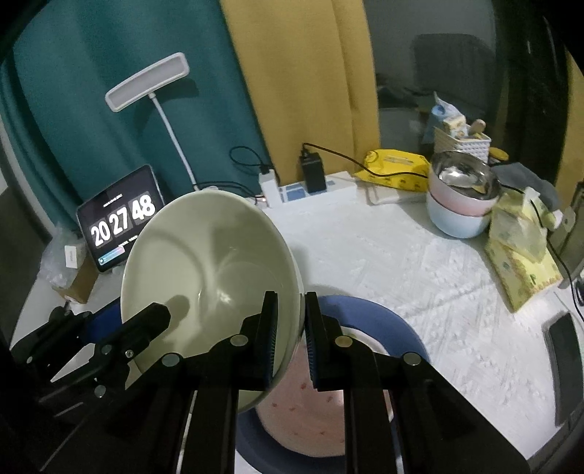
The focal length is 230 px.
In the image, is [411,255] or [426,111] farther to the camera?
[426,111]

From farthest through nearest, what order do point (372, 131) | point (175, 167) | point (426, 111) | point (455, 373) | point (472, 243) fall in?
point (426, 111) → point (175, 167) → point (372, 131) → point (472, 243) → point (455, 373)

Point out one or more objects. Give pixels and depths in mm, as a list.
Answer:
- desk lamp (145,85): 244 mm

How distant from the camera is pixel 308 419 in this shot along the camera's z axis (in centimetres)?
16.5

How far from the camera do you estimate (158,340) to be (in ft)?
0.393

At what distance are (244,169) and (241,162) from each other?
0.058 ft

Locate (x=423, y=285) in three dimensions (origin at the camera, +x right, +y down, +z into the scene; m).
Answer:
(0.177, 0.062, 0.254)

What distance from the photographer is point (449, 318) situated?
20.8 cm

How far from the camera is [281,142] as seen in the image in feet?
1.300

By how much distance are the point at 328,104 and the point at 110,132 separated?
0.484m

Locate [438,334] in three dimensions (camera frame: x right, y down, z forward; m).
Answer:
(0.174, 0.112, 0.202)

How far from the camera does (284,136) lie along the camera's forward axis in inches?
15.21

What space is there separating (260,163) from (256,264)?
35.3 centimetres

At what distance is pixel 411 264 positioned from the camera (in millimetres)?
282

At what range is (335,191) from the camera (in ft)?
1.344

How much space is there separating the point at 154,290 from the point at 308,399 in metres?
0.177

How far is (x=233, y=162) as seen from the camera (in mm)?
442

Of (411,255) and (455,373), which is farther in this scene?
(411,255)
